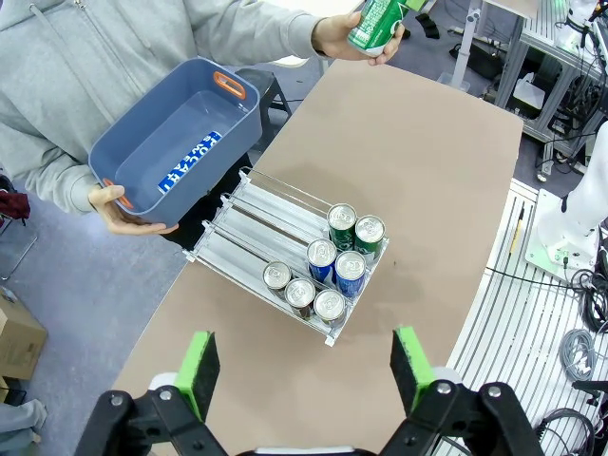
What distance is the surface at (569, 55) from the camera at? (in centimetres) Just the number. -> 112.0
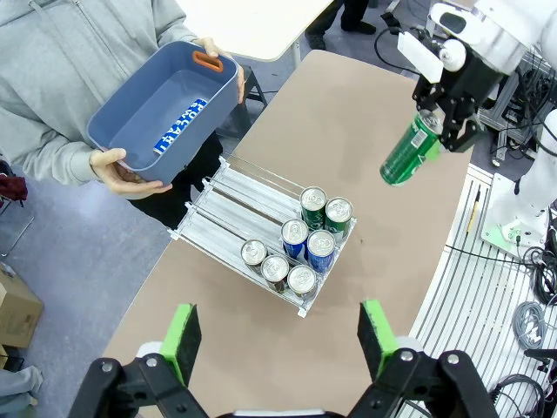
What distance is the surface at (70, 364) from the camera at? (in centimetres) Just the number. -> 146.4
